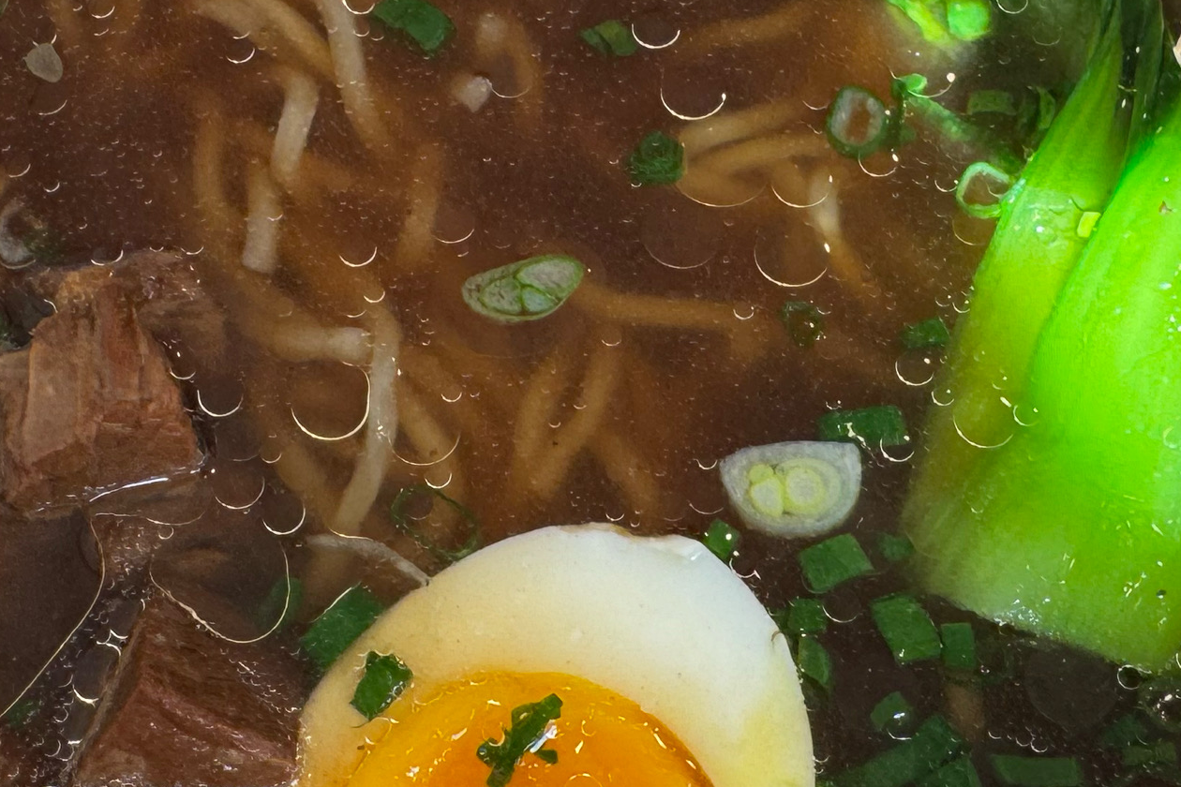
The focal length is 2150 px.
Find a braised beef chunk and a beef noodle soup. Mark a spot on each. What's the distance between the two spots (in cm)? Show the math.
Braised beef chunk: pixel (90, 402), depth ≈ 18.8 cm
Beef noodle soup: pixel (487, 435), depth ≈ 19.4 cm
Gap in the image plane ≈ 3.5 cm
Depth gap = 19.4 − 18.8 = 0.6 cm
Straight-line distance = √(gap in the image plane² + depth gap²) = √(3.5² + 0.6²) = 3.6 cm
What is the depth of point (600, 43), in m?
0.208
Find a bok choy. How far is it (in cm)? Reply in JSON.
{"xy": [1085, 216], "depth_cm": 19.3}
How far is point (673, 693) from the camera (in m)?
0.182
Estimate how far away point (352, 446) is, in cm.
19.4
